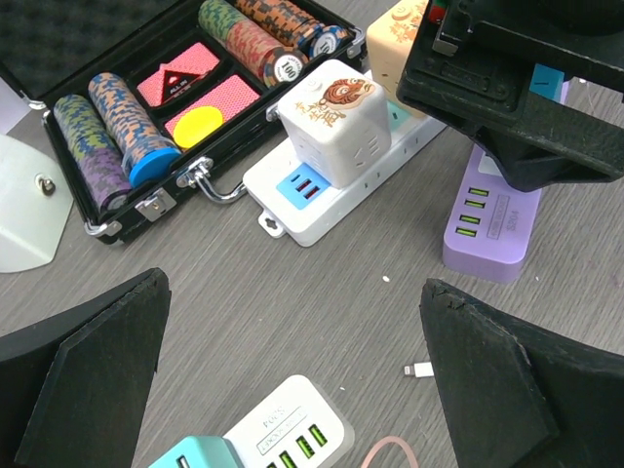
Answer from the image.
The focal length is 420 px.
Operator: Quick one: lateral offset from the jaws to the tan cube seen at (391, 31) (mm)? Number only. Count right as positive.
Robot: 64
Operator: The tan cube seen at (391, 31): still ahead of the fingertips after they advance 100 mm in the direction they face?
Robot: yes
